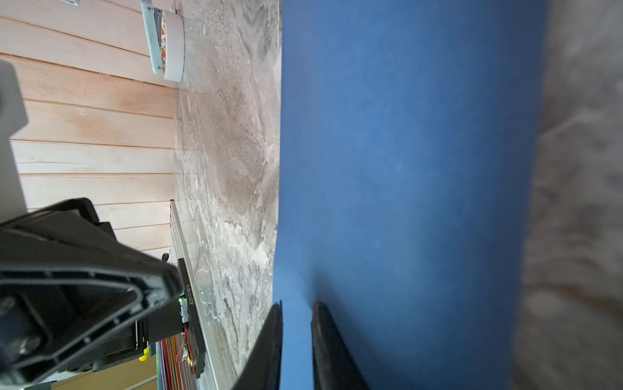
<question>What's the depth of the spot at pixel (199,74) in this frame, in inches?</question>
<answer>Approximately 9.8 in.</answer>
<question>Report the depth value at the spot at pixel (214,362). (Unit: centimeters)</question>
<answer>26.3 cm from the camera.</answer>
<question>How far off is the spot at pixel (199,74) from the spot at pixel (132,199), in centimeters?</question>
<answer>Somewhere around 44.6 cm.</answer>
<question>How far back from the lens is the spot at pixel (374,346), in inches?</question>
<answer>It's roughly 2.8 in from the lens.</answer>
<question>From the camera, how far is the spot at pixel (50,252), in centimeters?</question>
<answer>The depth is 8.9 cm.</answer>
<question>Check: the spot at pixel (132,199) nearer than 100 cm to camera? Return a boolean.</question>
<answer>True</answer>
